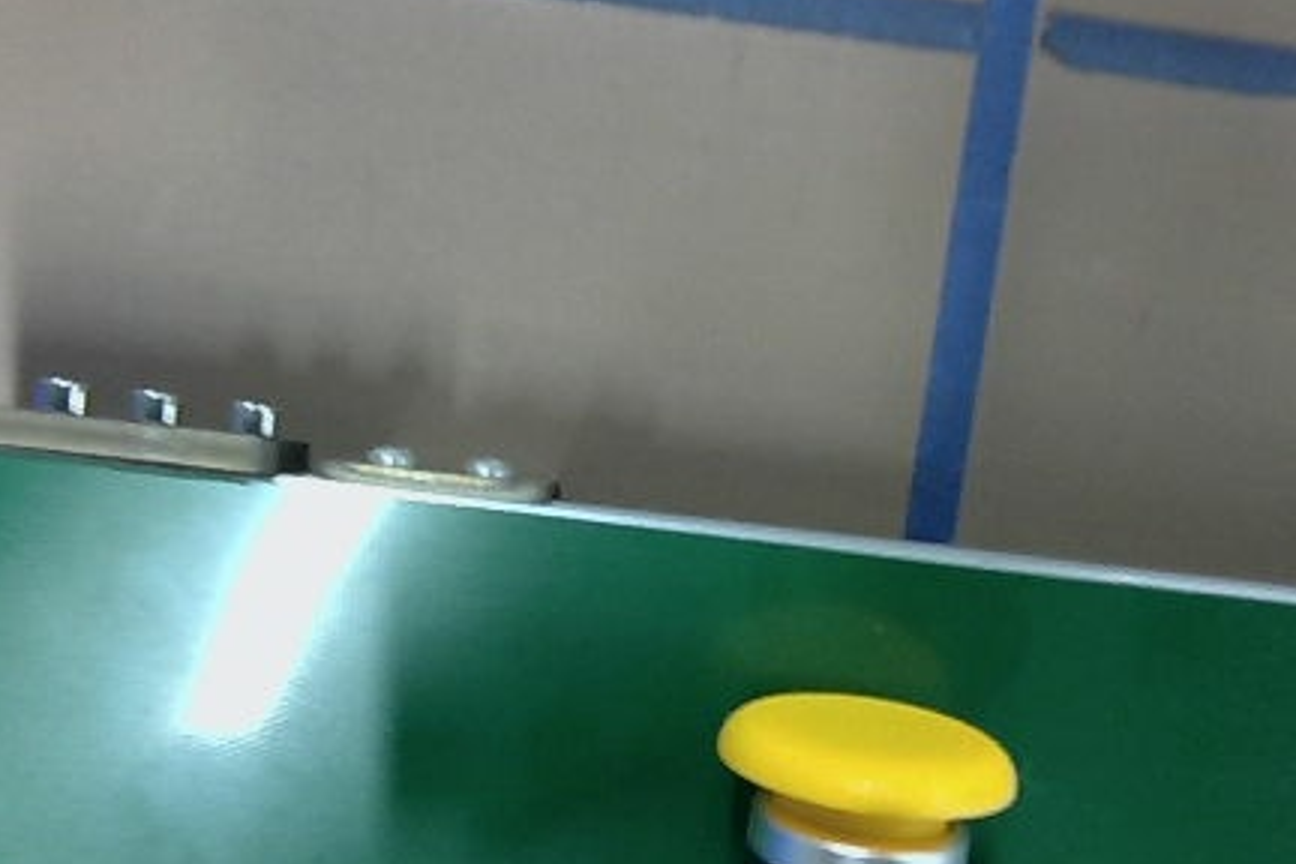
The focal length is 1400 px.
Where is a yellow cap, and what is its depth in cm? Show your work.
Location: (856, 769)
Endpoints: (721, 746), (1014, 795)
Apparent size = √((1014 - 721)² + (795 - 746)²) = 297 px
Actual size ≈ 4.5 cm
Depth = focal length · actual size / apparent size = 1400 · 4.5 / 297 = 21.2 cm
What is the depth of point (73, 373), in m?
0.283
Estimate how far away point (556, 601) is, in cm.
21.9
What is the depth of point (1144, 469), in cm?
28.1
